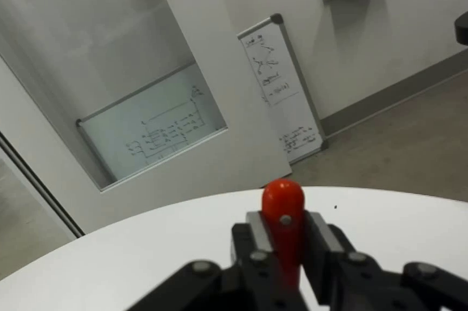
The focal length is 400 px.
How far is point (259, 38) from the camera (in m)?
1.57
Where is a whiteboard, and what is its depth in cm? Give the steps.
Position in the image: (282, 92)
Edge pixels: (258, 23), (309, 154)
Size in the image = √((309 - 258)² + (154 - 23)²) = 141 px
Real size ≈ 61.6 cm
Distance = focal length × real size / size in the image = 400 × 61.6 / 141 = 174.8 cm
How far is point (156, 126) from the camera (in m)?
1.68
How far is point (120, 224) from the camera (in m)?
0.50
